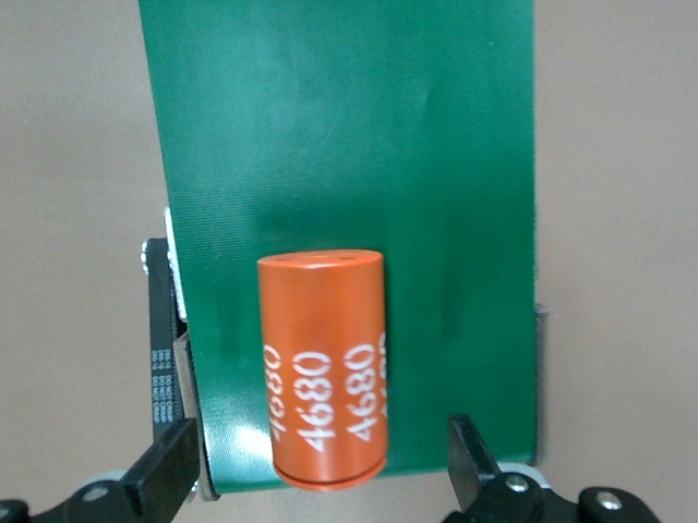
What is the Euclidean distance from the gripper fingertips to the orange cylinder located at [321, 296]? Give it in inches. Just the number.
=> 2.2
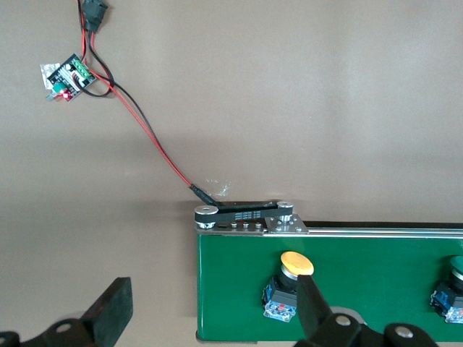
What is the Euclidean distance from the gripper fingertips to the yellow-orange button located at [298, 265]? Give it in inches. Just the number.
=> 7.2
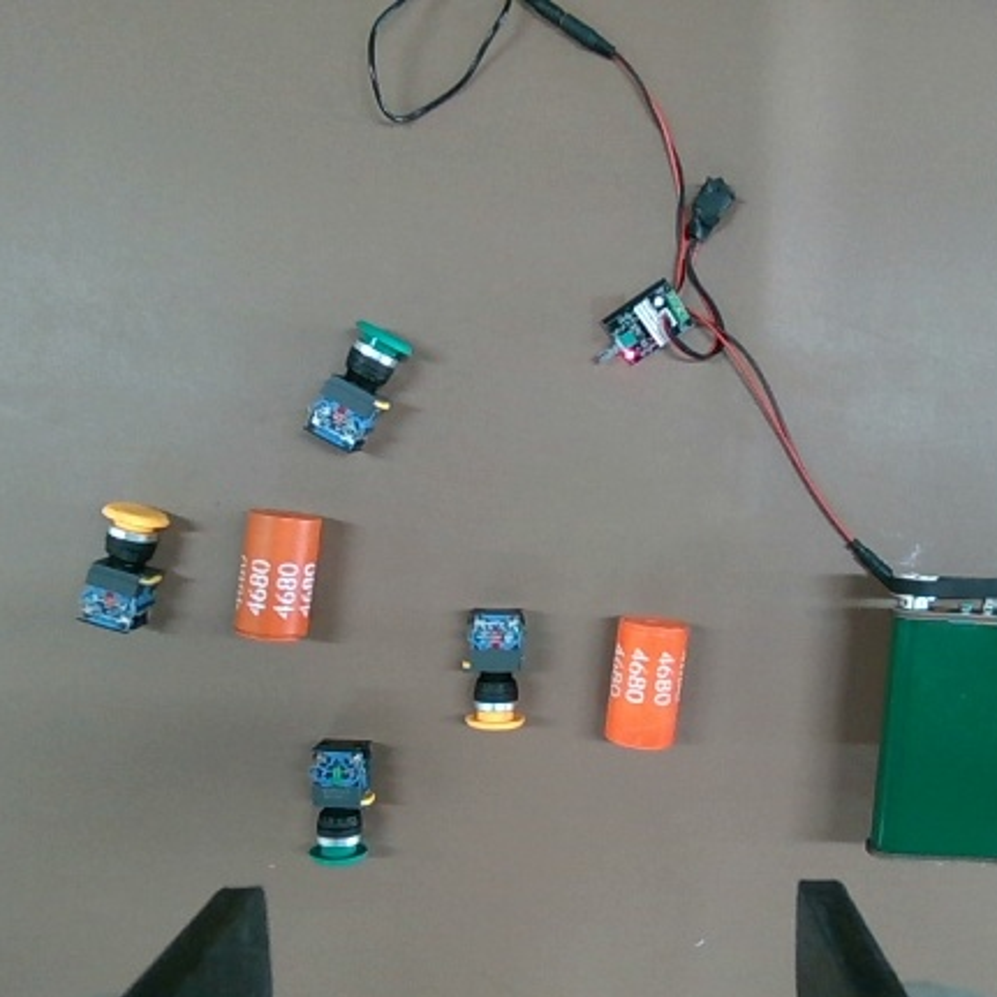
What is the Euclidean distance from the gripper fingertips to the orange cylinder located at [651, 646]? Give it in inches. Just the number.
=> 16.0
